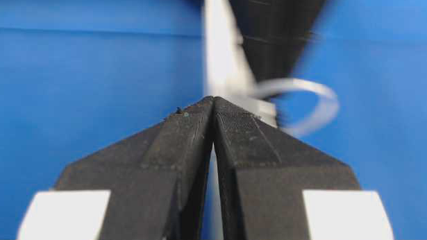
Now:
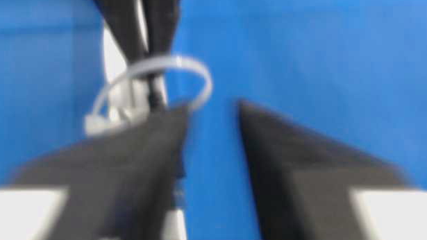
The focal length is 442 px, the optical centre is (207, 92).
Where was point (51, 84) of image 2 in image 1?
[149, 92]
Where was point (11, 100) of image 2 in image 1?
[111, 104]
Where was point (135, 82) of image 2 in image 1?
[238, 100]
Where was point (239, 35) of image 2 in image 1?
[336, 61]
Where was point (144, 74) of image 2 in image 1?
[271, 98]
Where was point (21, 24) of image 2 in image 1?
[121, 28]
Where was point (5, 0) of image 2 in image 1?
[106, 2]
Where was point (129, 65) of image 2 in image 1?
[259, 88]
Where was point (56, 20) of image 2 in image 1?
[155, 27]
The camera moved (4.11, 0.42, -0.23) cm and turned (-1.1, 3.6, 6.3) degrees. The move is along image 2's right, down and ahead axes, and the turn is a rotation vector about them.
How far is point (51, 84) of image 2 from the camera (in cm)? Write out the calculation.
Same point in image 1: (149, 92)
Lens distortion: small
With the camera's turn undone = (149, 92) rotated by (1.1, -3.6, -6.3) degrees = (120, 91)
Parallax in x = 120 - 51 = 69 px
Pixels from centre = 120 - 207 = -87 px
Depth = (focal length * move right - pixels from centre * move ahead) / parallax = (442 * 4.11 - (-87) * (-0.23)) / 69 = (1816.62 - 20.01) / 69 = 1796.61 / 69 = 26.0 cm
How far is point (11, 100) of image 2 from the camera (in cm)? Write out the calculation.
Same point in image 1: (111, 104)
Lens distortion: small
With the camera's turn undone = (111, 104) rotated by (1.1, -3.6, -6.3) degrees = (83, 108)
Parallax in x = 83 - 11 = 72 px
Pixels from centre = 83 - 207 = -124 px
Depth = (focal length * move right - pixels from centre * move ahead) / parallax = (442 * 4.11 - (-124) * (-0.23)) / 72 = (1816.62 - 28.52) / 72 = 1788.1 / 72 = 24.8 cm
